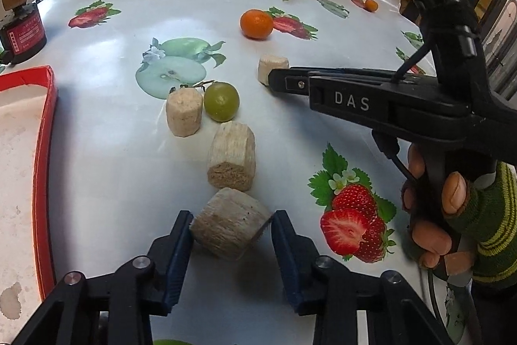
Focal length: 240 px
<question>Given the small orange at (255, 23) and the thick beige block at (234, 219), return the one closer to the camera.</question>
<answer>The thick beige block.</answer>
<question>Please work out how wide the thick beige block at (234, 219) is. Say it as you would aloud.</question>
<answer>One inch.</answer>
<question>Compute the depth of the green grape at (221, 100) in camera coordinates. Say it as you would aloud.</question>
<answer>Six inches.</answer>
